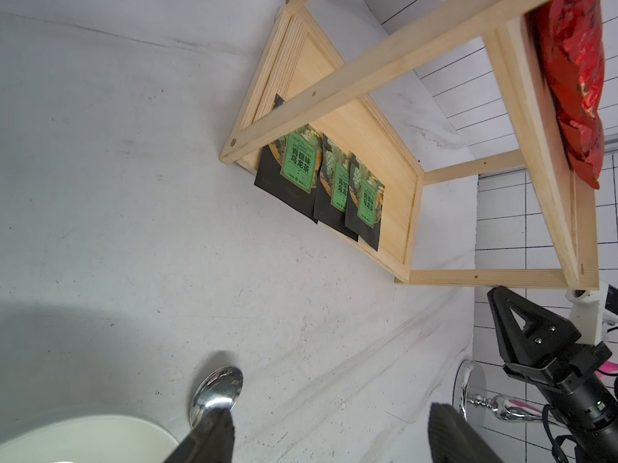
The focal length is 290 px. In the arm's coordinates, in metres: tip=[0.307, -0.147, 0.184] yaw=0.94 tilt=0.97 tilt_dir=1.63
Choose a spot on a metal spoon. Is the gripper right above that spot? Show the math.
Metal spoon: pixel (216, 394)
Spot straight below the gripper: (145, 344)
Gap right in the picture ≈ 0.043 m
Gap up in the picture ≈ -0.038 m
Picture right, in the arm's axes = (cos(yaw), sin(yaw)) = (cos(0.94), sin(0.94)) = (0.590, 0.808)
Picture up, in the arm's axes = (-sin(yaw), cos(yaw)) = (-0.808, 0.590)
Move = gap right * picture right + gap up * picture up = 0.043 * (0.590, 0.808) + (-0.038) * (-0.808, 0.590) = (0.056, 0.012) m
Goal = tip + move = (0.307, -0.147) + (0.056, 0.012) = (0.363, -0.135) m
Length of the move = sqrt(0.056^2 + 0.012^2) = 0.057 m
Lined up (within 0.02 m)? 0.057 >= 0.02, so no
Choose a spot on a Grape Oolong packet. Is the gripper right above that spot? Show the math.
Grape Oolong packet: pixel (330, 197)
Spot straight below the gripper: (145, 344)
Gap right in the picture ≈ 0.167 m
Gap up in the picture ≈ 0.124 m
Picture right, in the arm's axes = (cos(yaw), sin(yaw)) = (cos(0.94), sin(0.94)) = (0.590, 0.808)
Picture up, in the arm's axes = (-sin(yaw), cos(yaw)) = (-0.808, 0.590)
Move = gap right * picture right + gap up * picture up = 0.167 * (0.590, 0.808) + 0.124 * (-0.808, 0.590) = (-0.002, 0.208) m
Goal = tip + move = (0.307, -0.147) + (-0.002, 0.208) = (0.305, 0.061) m
Length of the move = sqrt((-0.002)^2 + 0.208^2) = 0.208 m
Lined up (within 0.02 m)? 0.208 >= 0.02, so no
